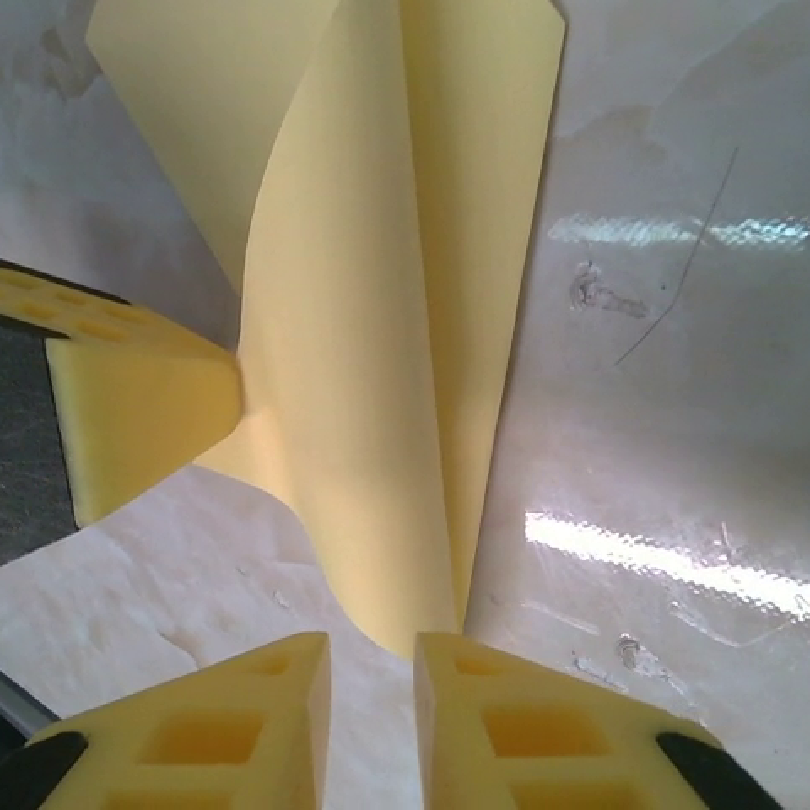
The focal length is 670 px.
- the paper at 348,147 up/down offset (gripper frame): 6.4 cm up
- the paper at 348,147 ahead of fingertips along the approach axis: 5.3 cm
